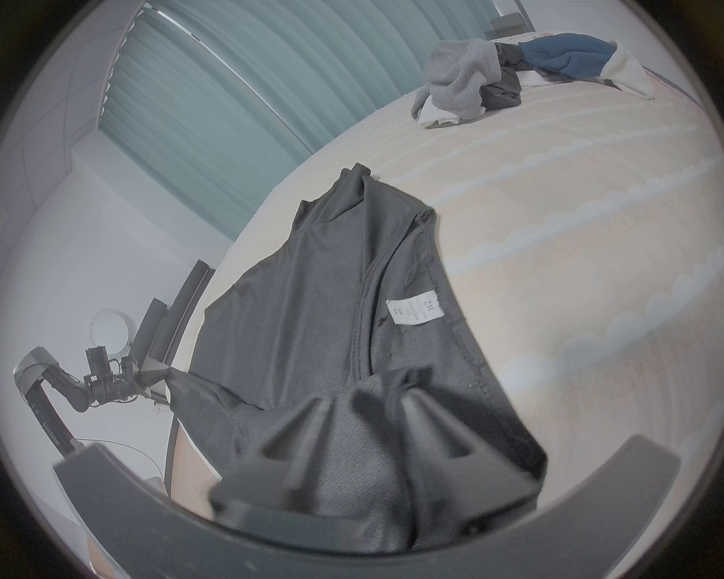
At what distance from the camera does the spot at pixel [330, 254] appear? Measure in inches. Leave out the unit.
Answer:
8.4
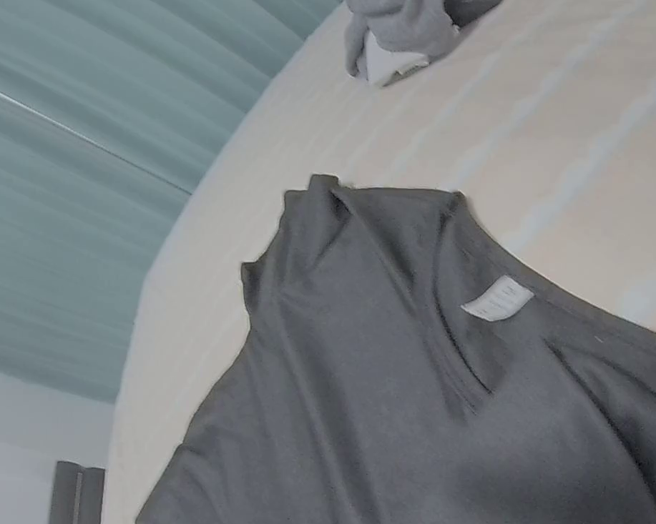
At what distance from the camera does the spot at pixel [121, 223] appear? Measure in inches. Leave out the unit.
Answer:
66.1
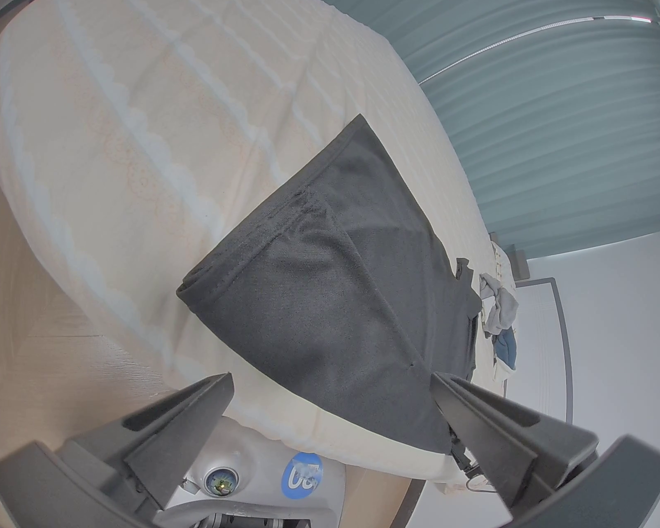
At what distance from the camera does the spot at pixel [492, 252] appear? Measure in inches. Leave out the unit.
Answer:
48.7
